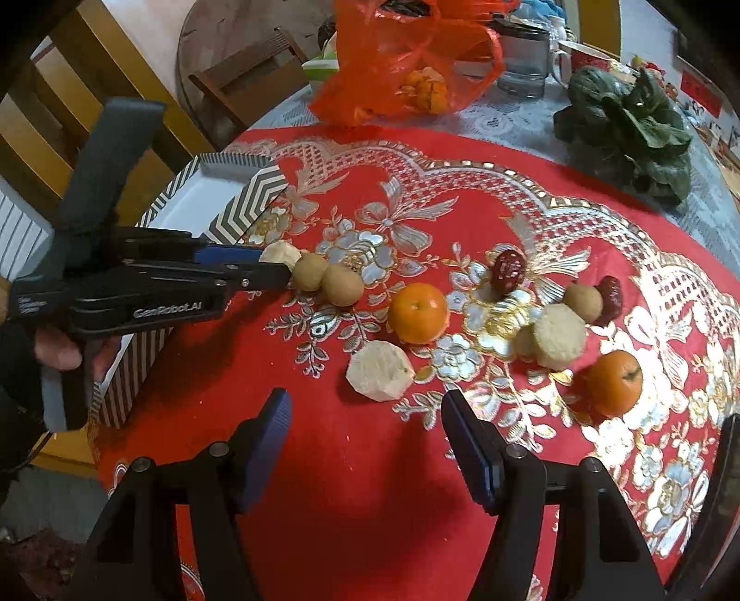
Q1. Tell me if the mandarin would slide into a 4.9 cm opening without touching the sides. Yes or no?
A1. yes

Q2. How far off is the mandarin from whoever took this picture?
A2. about 13.8 cm

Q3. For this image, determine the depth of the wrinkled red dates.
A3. about 14.3 cm

